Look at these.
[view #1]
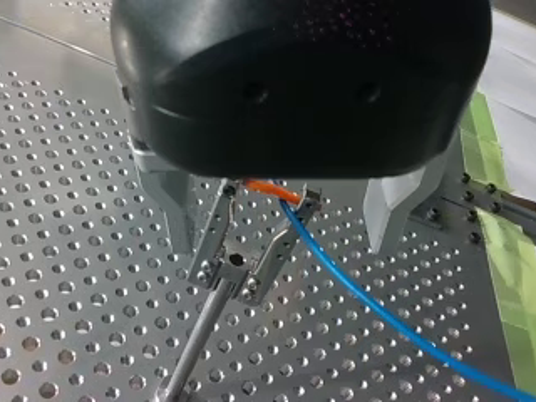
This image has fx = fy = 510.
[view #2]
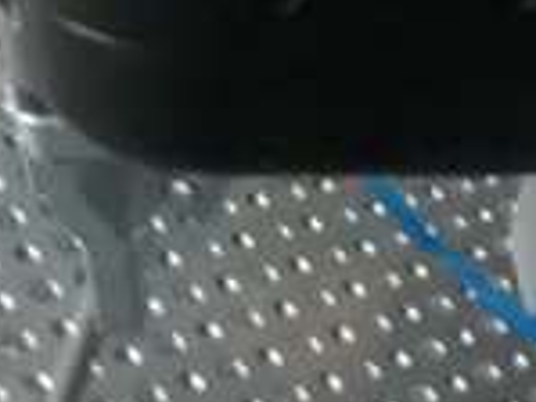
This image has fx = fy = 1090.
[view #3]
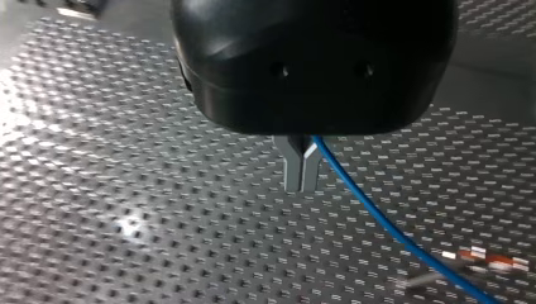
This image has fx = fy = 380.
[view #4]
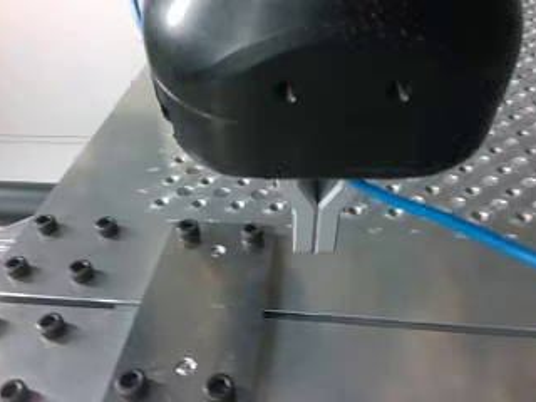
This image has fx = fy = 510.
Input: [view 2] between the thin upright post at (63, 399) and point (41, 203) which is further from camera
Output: point (41, 203)
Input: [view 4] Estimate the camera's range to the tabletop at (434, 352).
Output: approximately 185 mm
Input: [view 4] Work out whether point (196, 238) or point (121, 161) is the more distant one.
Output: point (121, 161)
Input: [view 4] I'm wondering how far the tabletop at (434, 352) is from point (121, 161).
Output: approximately 202 mm
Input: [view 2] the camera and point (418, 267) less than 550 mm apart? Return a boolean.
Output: true
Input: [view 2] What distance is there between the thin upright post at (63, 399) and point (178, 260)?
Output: approximately 77 mm
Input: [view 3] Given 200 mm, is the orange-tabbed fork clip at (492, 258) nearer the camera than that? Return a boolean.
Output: false
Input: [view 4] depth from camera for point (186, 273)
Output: approximately 218 mm
